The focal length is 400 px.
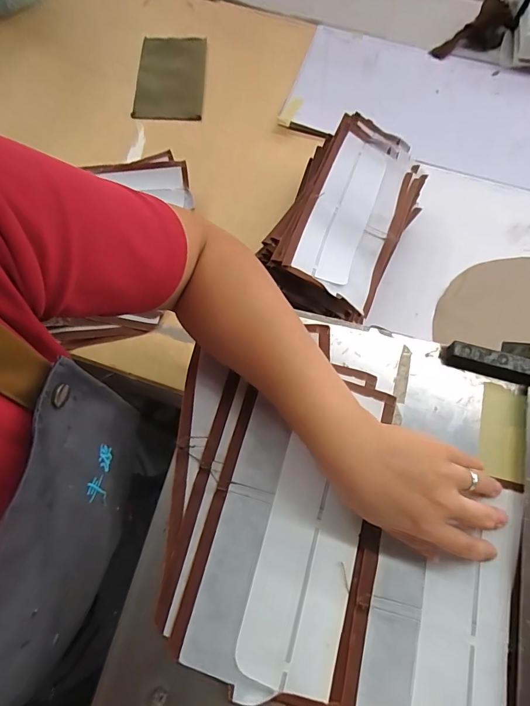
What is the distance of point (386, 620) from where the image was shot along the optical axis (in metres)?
0.291

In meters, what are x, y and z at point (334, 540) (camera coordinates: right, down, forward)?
(0.053, 0.143, 0.307)

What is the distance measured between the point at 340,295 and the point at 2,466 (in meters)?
0.312

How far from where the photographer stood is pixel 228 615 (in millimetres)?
289

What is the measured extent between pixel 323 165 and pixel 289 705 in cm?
51.9

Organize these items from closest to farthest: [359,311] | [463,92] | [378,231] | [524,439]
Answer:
[524,439]
[359,311]
[378,231]
[463,92]

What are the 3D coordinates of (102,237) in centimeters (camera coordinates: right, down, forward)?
(-9.6, -6.8, 23.9)

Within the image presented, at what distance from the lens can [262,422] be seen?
1.090 ft

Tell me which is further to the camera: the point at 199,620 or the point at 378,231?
the point at 378,231

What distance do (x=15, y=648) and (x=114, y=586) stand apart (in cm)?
21.6

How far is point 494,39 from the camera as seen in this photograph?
2.305 feet

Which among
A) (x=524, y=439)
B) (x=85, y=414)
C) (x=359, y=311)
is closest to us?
(x=85, y=414)

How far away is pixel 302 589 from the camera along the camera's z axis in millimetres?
294

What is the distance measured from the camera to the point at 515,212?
0.588 meters

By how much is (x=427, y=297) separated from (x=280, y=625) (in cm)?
41.0

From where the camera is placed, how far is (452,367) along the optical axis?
1.193 ft

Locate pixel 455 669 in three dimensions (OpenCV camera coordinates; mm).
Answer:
(133, 220, 281)

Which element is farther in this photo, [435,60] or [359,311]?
[435,60]

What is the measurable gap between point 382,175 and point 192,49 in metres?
0.445

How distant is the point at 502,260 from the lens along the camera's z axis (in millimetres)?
556

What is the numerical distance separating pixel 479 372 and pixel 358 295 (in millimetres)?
136

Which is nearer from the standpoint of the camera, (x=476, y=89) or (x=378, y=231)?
(x=378, y=231)

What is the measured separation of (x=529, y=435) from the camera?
0.330 metres
